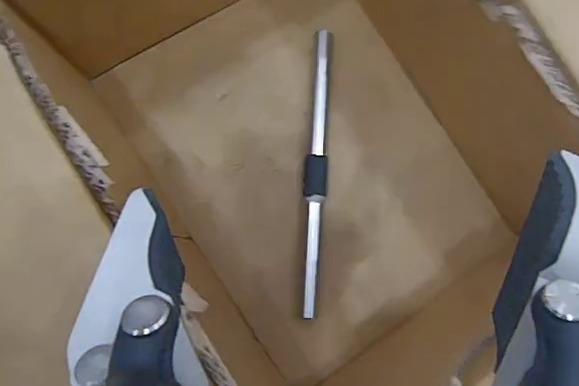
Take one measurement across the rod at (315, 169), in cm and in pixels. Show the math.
Real size ≈ 22.2 cm
Edge pixels: (312, 318), (318, 30)
Size in the image = √((318 - 312)² + (318 - 30)²) = 288 px
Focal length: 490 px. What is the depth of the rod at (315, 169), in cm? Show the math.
Distance = focal length × real size / size in the image = 490 × 22.2 / 288 = 37.8 cm
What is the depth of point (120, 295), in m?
0.10
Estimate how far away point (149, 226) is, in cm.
10.7
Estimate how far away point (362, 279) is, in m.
0.38
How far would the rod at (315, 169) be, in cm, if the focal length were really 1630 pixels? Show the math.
Distance = focal length × real size / size in the image = 1630 × 22.2 / 288 = 125.6 cm
